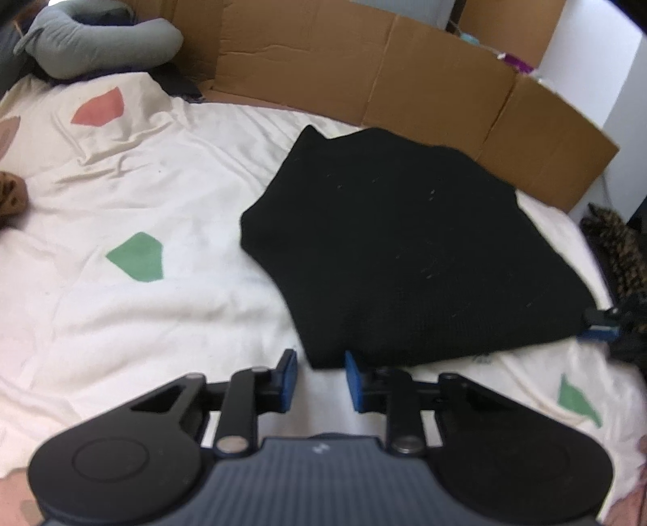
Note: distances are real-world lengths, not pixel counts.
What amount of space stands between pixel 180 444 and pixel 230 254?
0.512 ft

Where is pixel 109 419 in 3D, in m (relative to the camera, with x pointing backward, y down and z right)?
(-0.056, 0.035, -0.055)

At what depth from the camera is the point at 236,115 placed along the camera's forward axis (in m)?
0.334

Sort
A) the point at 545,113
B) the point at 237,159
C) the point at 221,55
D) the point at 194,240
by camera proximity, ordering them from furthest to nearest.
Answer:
the point at 221,55 > the point at 545,113 > the point at 237,159 > the point at 194,240

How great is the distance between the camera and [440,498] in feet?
0.133

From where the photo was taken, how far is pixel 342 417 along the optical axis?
0.146 m

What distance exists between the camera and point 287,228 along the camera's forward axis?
0.625 ft

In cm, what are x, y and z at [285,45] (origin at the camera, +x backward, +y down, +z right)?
(-38.3, -40.2, -6.3)

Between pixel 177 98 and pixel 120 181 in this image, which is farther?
pixel 177 98

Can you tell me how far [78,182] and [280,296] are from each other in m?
0.229

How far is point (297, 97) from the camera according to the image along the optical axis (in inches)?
17.66

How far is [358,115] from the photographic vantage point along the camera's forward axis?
44.9 cm

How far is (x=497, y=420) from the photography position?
0.061 m

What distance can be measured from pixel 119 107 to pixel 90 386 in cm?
31.3

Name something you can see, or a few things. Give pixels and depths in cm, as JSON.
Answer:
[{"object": "white sheet", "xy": [161, 316], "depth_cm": 15.7}]

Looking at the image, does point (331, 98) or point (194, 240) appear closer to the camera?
point (194, 240)

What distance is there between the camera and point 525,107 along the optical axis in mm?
325

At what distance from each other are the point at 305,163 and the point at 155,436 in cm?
23.2
